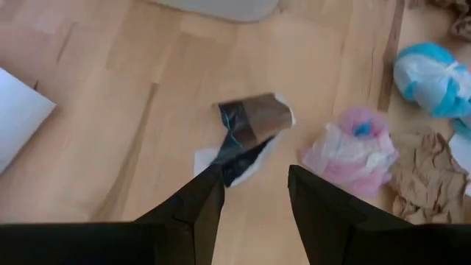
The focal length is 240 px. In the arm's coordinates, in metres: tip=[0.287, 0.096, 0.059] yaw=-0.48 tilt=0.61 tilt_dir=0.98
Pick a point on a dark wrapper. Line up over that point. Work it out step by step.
Dark wrapper: at (250, 126)
Where the gripper would land: (245, 184)
Offset right in the image ≈ 0.000 m
Offset up in the image ≈ 0.032 m
Image right, in the arm's axes = (cos(yaw), sin(yaw)) = (cos(-0.48), sin(-0.48)) = (0.887, -0.462)
Image up, in the arm's axes = (-sin(yaw), cos(yaw)) = (0.462, 0.887)
Move = offset right * image right + offset up * image up = 0.000 * (0.887, -0.462) + 0.032 * (0.462, 0.887) = (0.015, 0.028) m
Target = tip + move = (0.287, 0.096) + (0.015, 0.028) = (0.302, 0.124) m
Distance to move = sqrt(0.015^2 + 0.028^2) = 0.032 m
Already lined up (within 0.02 m)? 0.032 >= 0.02, so no
